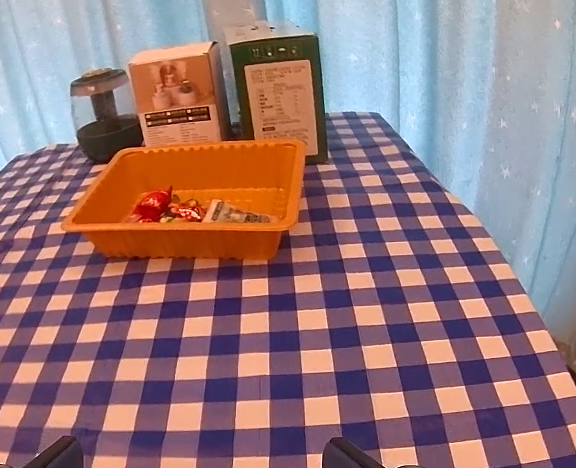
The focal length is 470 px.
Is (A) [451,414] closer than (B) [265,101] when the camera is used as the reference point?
Yes

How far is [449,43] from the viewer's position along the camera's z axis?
89.5 centimetres

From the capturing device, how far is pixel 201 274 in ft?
1.719

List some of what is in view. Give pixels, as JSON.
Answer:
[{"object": "pale packet", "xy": [234, 213]}]

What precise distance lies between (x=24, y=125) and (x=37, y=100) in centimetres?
8.9

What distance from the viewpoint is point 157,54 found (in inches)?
29.28

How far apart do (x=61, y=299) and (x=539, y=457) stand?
0.507 m

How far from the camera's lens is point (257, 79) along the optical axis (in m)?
0.665

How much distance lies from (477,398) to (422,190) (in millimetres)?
351

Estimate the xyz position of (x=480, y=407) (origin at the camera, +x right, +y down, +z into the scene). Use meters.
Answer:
(0.163, 0.132, 0.353)

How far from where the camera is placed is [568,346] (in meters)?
1.266

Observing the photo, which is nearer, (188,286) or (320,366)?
(320,366)

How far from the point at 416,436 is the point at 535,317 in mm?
200

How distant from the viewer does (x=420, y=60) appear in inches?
37.41

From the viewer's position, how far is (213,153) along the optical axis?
65.7 cm

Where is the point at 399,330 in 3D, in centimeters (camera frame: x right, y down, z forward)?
(10.5, 8.6, 43.5)

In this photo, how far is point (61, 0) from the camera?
3.130 ft

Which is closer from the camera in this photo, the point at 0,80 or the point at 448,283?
the point at 448,283
